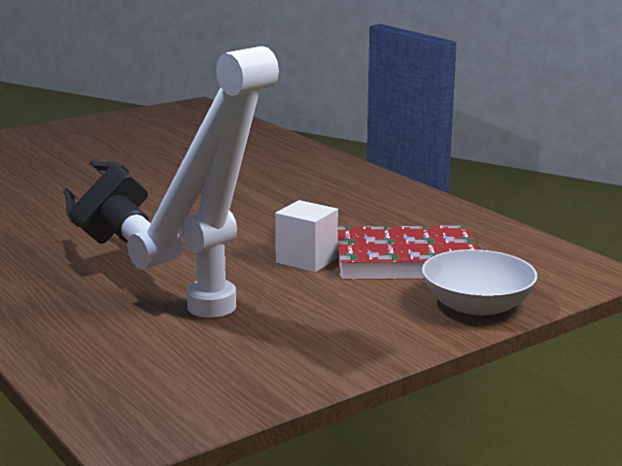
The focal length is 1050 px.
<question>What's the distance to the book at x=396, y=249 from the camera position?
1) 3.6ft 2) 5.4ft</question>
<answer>2</answer>
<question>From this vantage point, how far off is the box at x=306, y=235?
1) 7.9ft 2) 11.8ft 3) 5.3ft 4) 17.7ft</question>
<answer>3</answer>
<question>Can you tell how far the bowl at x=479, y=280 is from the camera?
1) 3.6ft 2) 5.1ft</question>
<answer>2</answer>
